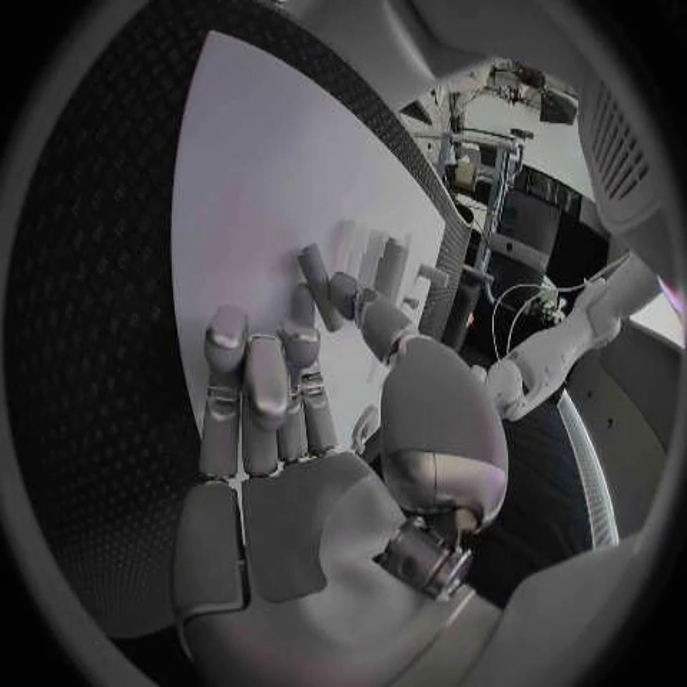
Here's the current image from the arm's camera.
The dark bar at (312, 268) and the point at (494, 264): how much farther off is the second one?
Estimated 27.8 inches.
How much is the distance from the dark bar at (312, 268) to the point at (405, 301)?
About 6.6 inches.
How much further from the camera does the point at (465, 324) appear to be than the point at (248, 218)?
About 41.0 inches.
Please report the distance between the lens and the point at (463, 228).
Maybe 16.5 inches.
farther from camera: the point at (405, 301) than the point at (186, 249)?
yes
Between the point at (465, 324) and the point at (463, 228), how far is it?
Around 35.2 inches, point to point.
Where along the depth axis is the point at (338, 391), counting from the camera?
8.7 inches from the camera.
